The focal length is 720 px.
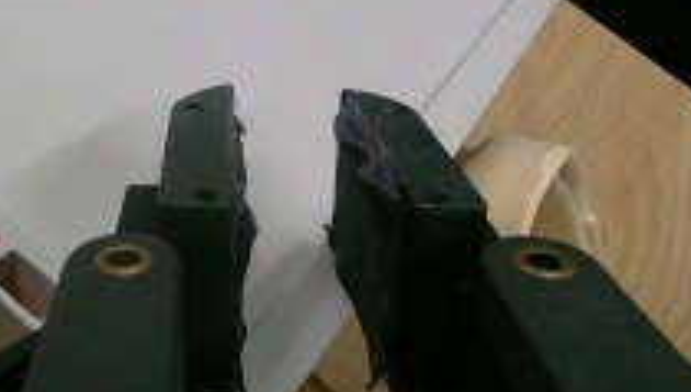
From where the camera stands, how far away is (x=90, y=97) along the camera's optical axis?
0.112 meters

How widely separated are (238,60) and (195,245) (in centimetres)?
6.8

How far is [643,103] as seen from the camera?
1.737ft

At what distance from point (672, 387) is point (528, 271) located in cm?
1.7

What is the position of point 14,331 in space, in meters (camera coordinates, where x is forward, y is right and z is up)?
(0.086, -0.042, -0.017)

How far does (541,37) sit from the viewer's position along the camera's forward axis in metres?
0.530

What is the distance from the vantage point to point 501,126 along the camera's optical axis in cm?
44.8

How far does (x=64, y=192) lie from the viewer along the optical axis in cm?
10.0

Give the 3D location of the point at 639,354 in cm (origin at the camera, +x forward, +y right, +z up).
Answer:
(6.4, 2.3, -1.3)

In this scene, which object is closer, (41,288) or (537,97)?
(41,288)

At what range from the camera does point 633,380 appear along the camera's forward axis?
0.061m

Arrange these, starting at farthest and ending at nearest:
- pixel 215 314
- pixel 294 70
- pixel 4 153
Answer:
1. pixel 294 70
2. pixel 4 153
3. pixel 215 314

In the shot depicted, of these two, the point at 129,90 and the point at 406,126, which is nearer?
the point at 406,126

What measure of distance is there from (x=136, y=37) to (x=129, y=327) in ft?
0.261

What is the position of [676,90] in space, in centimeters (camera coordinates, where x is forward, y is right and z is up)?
(56.0, 23.4, 7.8)

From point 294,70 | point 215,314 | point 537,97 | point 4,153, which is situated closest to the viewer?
point 215,314

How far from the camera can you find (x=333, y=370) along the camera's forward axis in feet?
0.973

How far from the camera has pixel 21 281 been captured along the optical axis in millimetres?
90

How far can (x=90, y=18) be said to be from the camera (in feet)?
0.403

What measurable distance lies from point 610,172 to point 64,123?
409 millimetres

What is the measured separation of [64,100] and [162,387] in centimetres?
7.0

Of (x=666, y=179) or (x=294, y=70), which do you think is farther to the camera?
(x=666, y=179)

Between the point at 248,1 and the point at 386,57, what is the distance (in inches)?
1.22
